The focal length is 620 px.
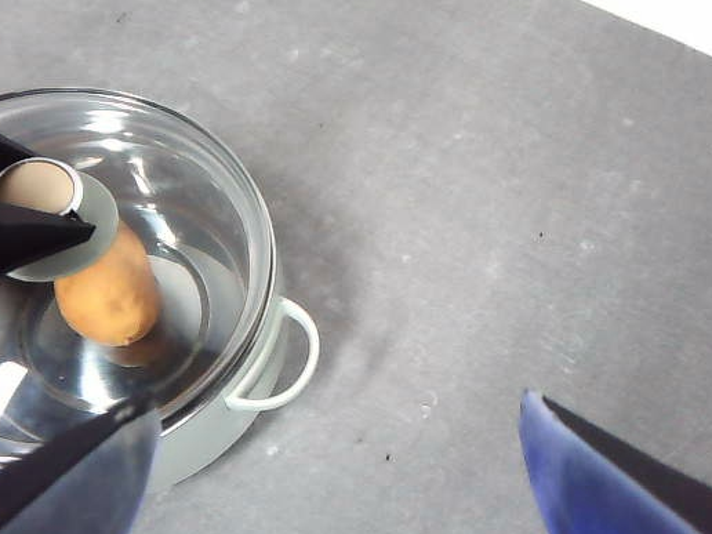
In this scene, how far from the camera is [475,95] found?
61.1 centimetres

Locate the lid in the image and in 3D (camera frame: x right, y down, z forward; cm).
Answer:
(180, 218), at (-12.8, -3.5, 45.1)

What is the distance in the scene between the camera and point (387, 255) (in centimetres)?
53.1

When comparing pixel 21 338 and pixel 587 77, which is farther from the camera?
pixel 587 77

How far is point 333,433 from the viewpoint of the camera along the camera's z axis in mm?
464

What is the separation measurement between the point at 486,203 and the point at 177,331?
289 millimetres

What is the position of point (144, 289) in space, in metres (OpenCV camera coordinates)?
(-0.139, 0.015, 0.406)

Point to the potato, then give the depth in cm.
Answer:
(108, 293), 38.9 cm

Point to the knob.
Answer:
(37, 189)

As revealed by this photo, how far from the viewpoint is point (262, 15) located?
0.636 meters

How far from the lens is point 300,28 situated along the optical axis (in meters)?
0.632

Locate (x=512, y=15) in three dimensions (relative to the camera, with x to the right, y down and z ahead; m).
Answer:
(0.162, -0.260, 0.659)

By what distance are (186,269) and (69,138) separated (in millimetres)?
120

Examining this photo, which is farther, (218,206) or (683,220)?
(683,220)

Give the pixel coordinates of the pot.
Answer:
(221, 425)

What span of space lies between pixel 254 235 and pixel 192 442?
129 millimetres

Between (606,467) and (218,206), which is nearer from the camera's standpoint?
(606,467)

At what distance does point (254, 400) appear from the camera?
351 millimetres

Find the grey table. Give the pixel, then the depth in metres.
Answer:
[512, 204], 0.561 metres

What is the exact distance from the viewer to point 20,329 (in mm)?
433

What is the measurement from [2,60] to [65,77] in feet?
0.213

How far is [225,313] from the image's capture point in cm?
44.8
